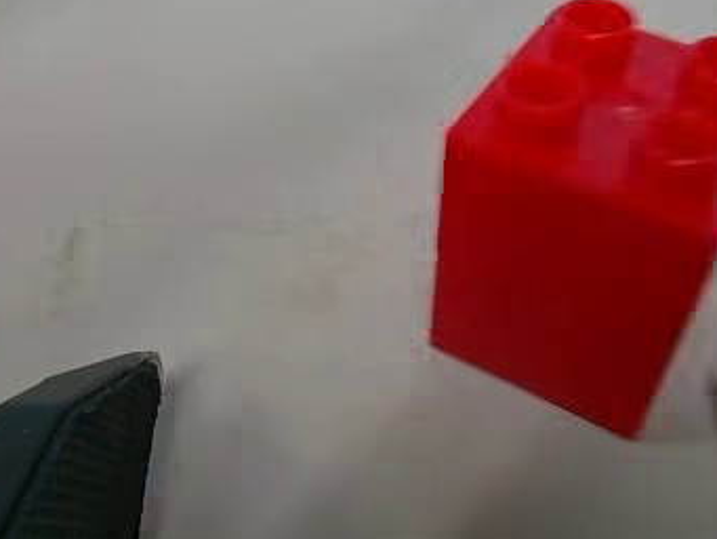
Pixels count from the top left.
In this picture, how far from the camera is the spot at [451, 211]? Depth: 9.5 cm.
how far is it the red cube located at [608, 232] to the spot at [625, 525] They're about 3.6 cm apart.
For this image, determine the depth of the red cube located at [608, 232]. 8.5 cm or so.
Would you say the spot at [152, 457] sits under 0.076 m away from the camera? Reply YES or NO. NO.
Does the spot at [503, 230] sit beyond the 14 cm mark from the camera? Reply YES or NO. NO.
